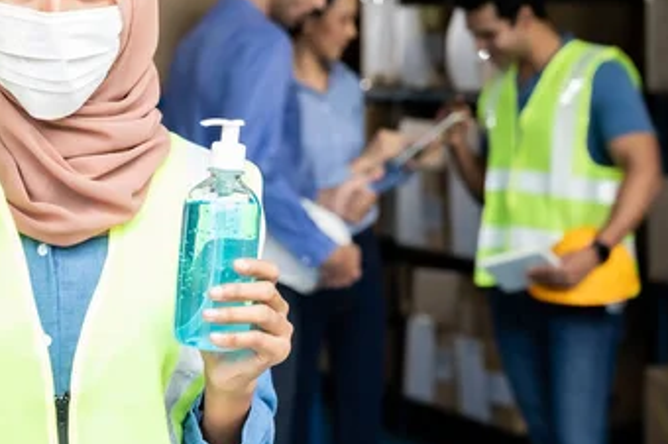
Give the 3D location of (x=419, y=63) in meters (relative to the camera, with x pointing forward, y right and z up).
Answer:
(5.86, 0.32, 0.59)

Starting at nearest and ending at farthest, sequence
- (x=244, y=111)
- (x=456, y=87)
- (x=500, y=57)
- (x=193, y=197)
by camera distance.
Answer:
1. (x=193, y=197)
2. (x=244, y=111)
3. (x=500, y=57)
4. (x=456, y=87)

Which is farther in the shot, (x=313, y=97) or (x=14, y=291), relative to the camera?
(x=313, y=97)

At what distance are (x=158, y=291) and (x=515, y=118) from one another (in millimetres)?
2451

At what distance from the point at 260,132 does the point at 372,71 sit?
2.94 metres

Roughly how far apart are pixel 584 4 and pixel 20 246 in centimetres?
399

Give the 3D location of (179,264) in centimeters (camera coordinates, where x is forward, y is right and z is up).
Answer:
(144, -14, -4)

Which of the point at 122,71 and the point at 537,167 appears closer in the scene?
the point at 122,71

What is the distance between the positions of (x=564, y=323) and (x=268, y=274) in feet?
7.33

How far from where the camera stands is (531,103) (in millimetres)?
3753

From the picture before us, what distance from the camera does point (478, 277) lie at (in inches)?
149

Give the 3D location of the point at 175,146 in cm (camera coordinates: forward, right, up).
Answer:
(159, -16, 8)

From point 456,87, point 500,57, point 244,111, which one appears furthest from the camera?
point 456,87

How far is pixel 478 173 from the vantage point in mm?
4166

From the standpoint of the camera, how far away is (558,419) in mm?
3555

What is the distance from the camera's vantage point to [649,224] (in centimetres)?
484

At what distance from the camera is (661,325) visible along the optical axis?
498 cm

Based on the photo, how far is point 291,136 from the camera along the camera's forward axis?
3.52 m

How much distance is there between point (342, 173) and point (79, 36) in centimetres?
250

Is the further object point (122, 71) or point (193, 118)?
point (193, 118)

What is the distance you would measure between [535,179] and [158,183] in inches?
91.8

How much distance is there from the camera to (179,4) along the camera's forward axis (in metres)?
3.66

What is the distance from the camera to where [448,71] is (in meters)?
5.64
